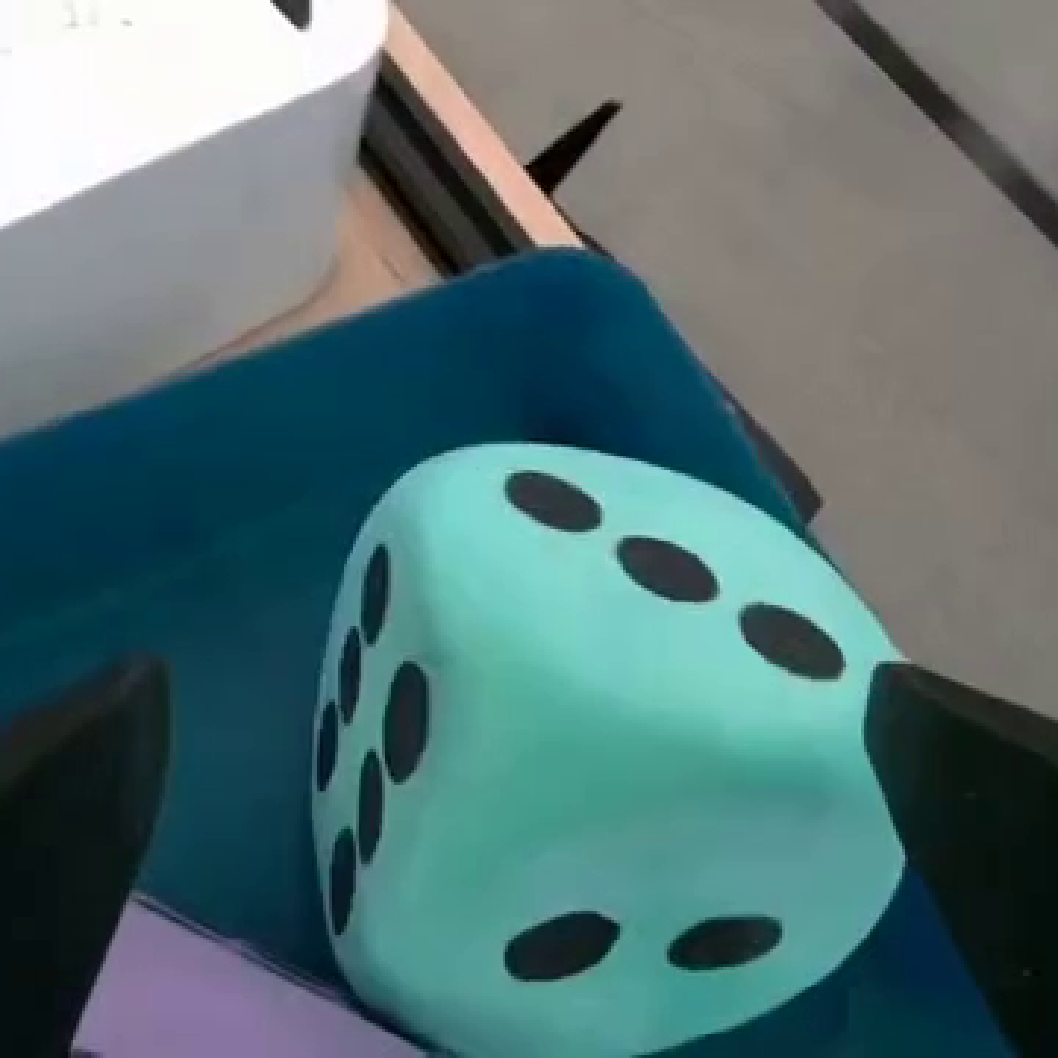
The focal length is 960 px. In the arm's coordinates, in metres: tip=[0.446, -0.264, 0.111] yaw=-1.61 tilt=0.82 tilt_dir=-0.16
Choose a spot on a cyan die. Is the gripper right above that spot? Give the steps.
Cyan die: pixel (598, 750)
Spot straight below the gripper: (502, 730)
Offset right in the image: about 0.012 m
Offset up in the image: about -0.003 m
Image right, in the arm's axes = (cos(yaw), sin(yaw)) = (cos(-1.61), sin(-1.61)) = (-0.039, -0.999)
Image up, in the arm's axes = (-sin(yaw), cos(yaw)) = (0.999, -0.039)
Move = offset right * image right + offset up * image up = 0.012 * (-0.039, -0.999) + (-0.003) * (0.999, -0.039) = (-0.003, -0.012) m
Target = tip + move = (0.446, -0.264) + (-0.003, -0.012) = (0.443, -0.276) m
Distance to move = sqrt((-0.003)^2 + (-0.012)^2) = 0.012 m
Lined up (within 0.02 m)? 0.012 < 0.02, so yes
